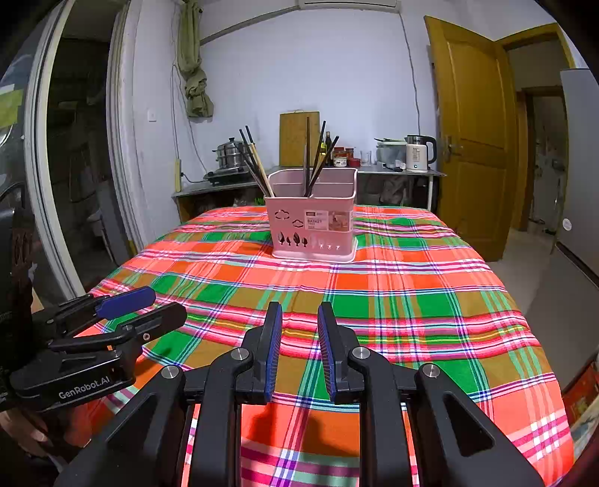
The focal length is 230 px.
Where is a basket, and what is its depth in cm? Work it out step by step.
Position in the image: (315, 227)
Edge pixels: (268, 215), (353, 215)
Span in pixels = 353 - 268 = 85 px
Real span ≈ 13.9 cm
Depth = focal length · real span / span in pixels = 230 · 13.9 / 85 = 37.6 cm
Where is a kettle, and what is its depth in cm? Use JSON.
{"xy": [416, 149], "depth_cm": 116.2}
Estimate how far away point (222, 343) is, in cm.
23.1
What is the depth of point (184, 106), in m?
1.380
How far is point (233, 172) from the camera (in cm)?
138.1
